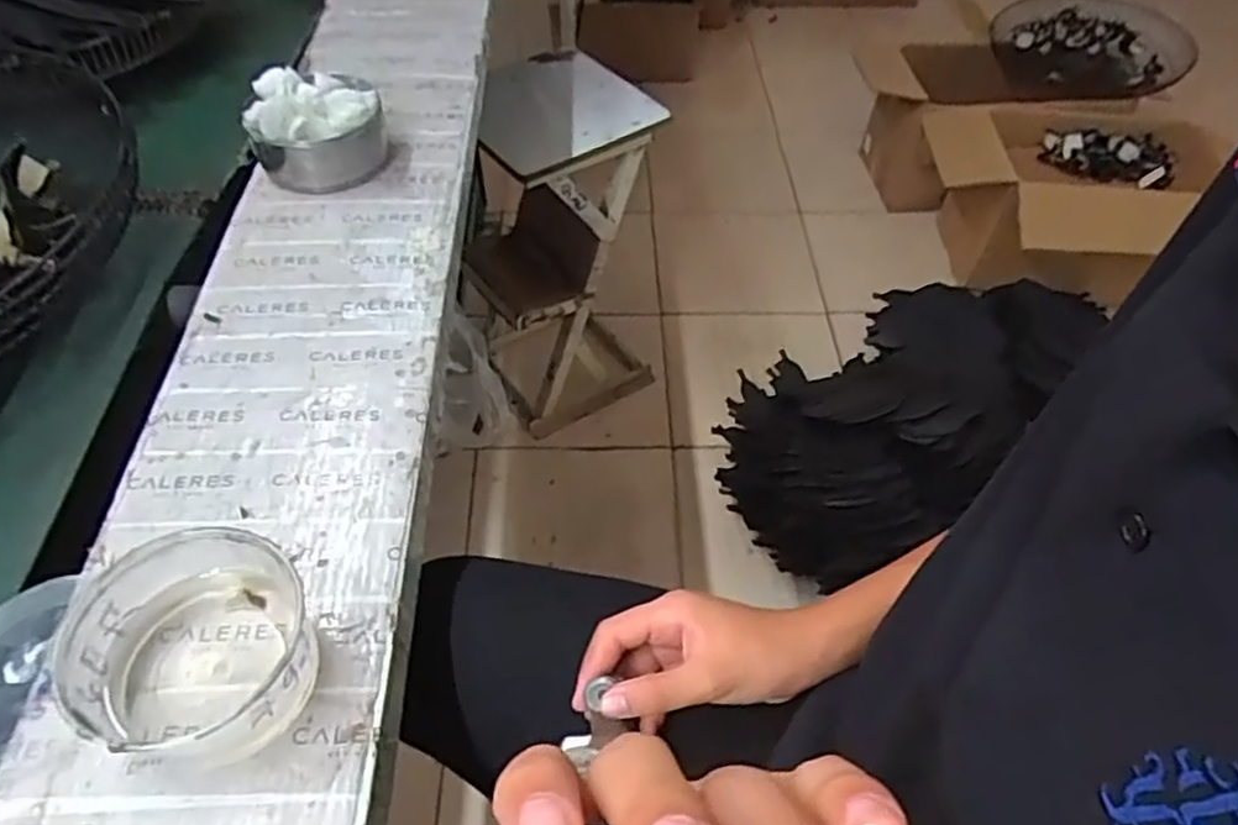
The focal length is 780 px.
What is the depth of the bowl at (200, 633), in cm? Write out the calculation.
Opposite edges: (50, 651), (319, 649)
Actual span ≈ 14.5 cm
Apparent span = √((319 − 50)² + (651 − 649)²) = 269 px
Depth = focal length × actual span ÷ apparent span = 780 × 14.5 ÷ 269 = 42.0 cm
